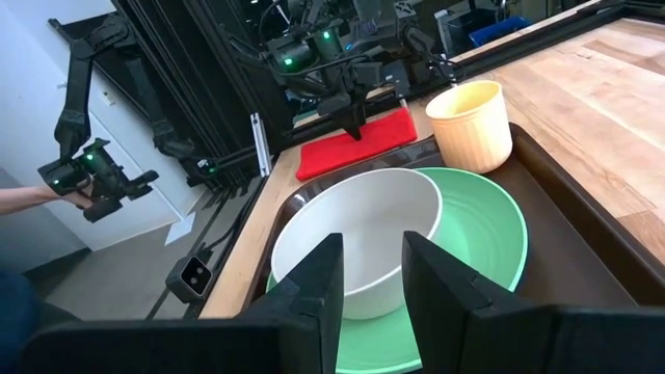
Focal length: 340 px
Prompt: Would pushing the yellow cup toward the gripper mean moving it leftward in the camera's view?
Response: yes

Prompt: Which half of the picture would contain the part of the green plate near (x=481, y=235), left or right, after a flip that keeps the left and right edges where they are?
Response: right

